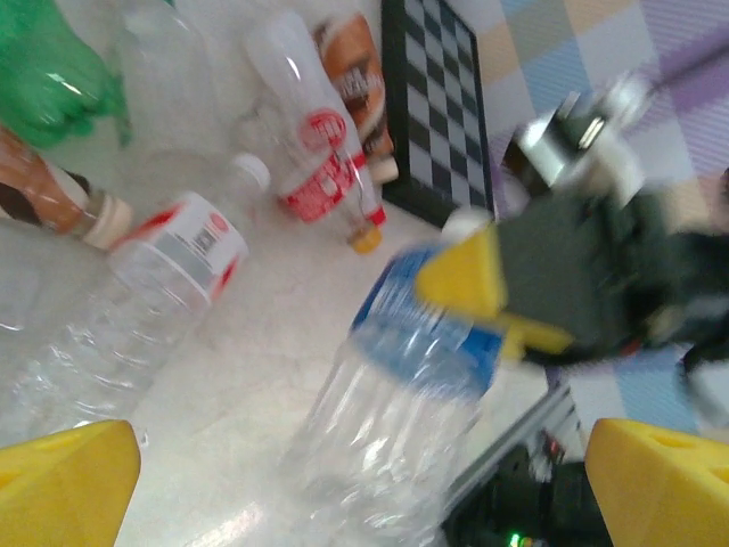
Q1. In three-dimensional space, how far apart are point [670, 141] and point [370, 92], in inches?
A1. It comes to 18.1 inches.

Q2. Calculate the distance from point [31, 307] to point [123, 170]. In inches, please.
A2. Roughly 4.2 inches.

Q3. What is the distance between the camera and point [31, 307], in inches?
A3. About 9.7 inches from the camera.

